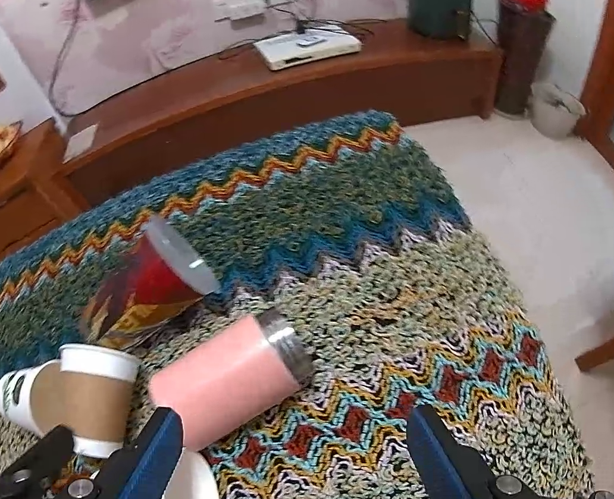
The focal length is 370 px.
In this picture, how far from the camera is pixel x=606, y=320? Reply in plain English.
Answer: The z-distance from the camera to pixel x=606, y=320 is 898 millimetres.
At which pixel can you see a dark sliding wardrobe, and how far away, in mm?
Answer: No dark sliding wardrobe in view, so I can't say.
Point to a pink bottle.
Answer: x=225, y=379
At which pixel can you see a brown-sleeved paper cup, and how far away, in mm?
Answer: x=97, y=400, 225 millimetres
